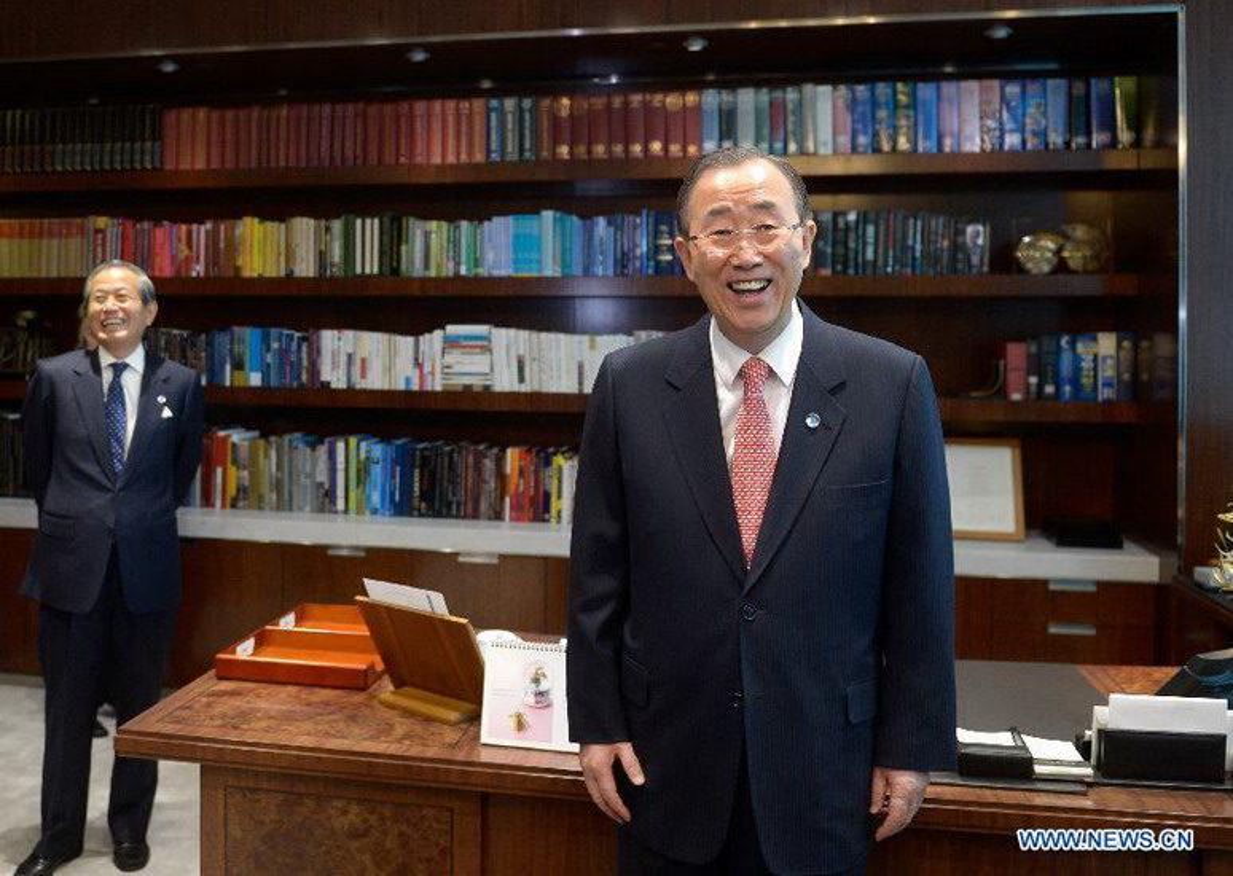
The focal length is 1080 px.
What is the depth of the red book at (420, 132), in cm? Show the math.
Endpoints: (419, 101), (421, 164)
Actual size ≈ 22.5 cm
Size in pixels = √((421 − 419)² + (164 − 101)²) = 63 px
Distance = focal length × actual size / size in pixels = 1080 × 22.5 / 63 = 385.7 cm
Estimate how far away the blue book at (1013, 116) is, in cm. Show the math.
Endpoints: (1012, 80), (1012, 151)
Actual size ≈ 23.1 cm
Size in pixels = 151 − 80 = 71 px
Distance = focal length × actual size / size in pixels = 1080 × 23.1 / 71 = 351.4 cm
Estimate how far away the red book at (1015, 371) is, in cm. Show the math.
Endpoints: (1015, 341), (1015, 401)
Actual size ≈ 20.2 cm
Size in pixels = 401 − 341 = 60 px
Distance = focal length × actual size / size in pixels = 1080 × 20.2 / 60 = 363.6 cm
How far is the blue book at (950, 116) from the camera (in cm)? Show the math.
Endpoints: (949, 81), (949, 153)
Actual size ≈ 23.5 cm
Size in pixels = 153 − 81 = 72 px
Distance = focal length × actual size / size in pixels = 1080 × 23.5 / 72 = 352.5 cm
